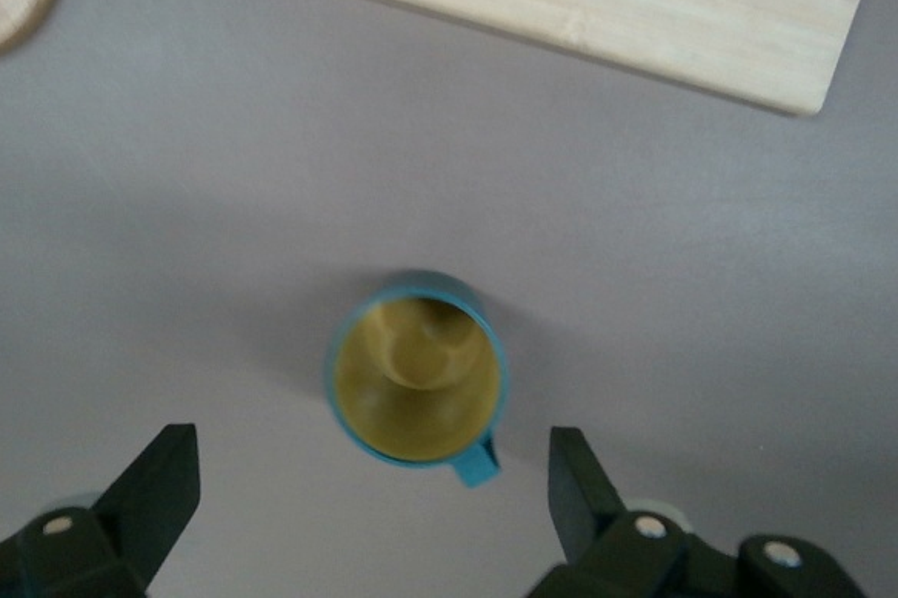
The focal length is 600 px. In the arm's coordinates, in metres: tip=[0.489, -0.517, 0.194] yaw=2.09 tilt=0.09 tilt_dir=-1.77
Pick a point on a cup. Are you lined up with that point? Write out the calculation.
Cup: at (414, 371)
Going straight down, the gripper lands at: (415, 328)
Gap right in the picture: about -0.001 m
Gap up in the picture: about -0.026 m
Picture right, in the arm's axes = (cos(yaw), sin(yaw)) = (cos(2.09), sin(2.09)) = (-0.496, 0.868)
Picture up, in the arm's axes = (-sin(yaw), cos(yaw)) = (-0.868, -0.496)
Move = gap right * picture right + gap up * picture up = -0.001 * (-0.496, 0.868) + (-0.026) * (-0.868, -0.496) = (0.023, 0.012) m
Goal = tip + move = (0.489, -0.517) + (0.023, 0.012) = (0.512, -0.505) m
Distance to move = sqrt(0.023^2 + 0.012^2) = 0.026 m
Lined up (within 0.02 m)? 0.026 >= 0.02, so no
